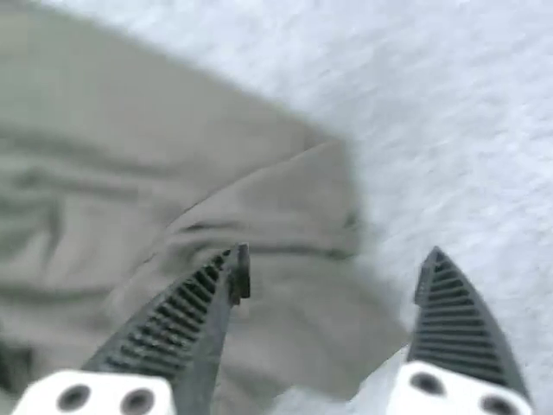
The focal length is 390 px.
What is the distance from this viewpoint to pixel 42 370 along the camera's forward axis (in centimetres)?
22.6

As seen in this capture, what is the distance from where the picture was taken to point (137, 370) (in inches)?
3.13

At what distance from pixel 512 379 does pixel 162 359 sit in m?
0.071

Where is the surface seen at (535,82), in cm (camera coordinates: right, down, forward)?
(18.1, -8.2, 26.9)

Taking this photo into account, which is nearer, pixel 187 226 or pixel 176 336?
pixel 176 336

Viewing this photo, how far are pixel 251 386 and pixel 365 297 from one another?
0.087 m

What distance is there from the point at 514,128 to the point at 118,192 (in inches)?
10.30

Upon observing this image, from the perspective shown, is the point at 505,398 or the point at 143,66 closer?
the point at 505,398

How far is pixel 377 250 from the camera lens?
25.0 centimetres

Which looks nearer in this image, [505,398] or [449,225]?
[505,398]

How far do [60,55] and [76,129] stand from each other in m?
0.048

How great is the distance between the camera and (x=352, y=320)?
0.244 metres

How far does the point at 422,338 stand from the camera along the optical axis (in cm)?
9.1

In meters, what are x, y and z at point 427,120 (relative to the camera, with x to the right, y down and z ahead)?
(0.103, -0.054, 0.261)

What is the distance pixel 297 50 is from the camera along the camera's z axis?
259 mm

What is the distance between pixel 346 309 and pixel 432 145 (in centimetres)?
12.0

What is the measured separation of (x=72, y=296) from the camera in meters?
0.233

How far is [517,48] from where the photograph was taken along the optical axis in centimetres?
27.1

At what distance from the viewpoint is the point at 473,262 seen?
10.00 inches

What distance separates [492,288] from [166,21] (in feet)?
0.890

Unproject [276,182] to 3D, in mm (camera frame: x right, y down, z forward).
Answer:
(3, -13, 249)
